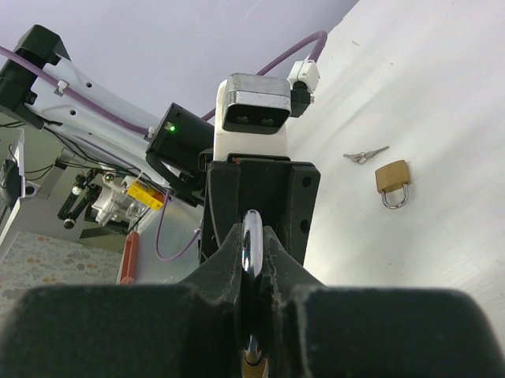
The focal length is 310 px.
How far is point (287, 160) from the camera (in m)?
0.243
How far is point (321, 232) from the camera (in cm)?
42.0
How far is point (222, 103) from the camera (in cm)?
22.0
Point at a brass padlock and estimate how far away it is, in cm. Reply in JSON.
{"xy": [393, 176], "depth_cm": 35.8}
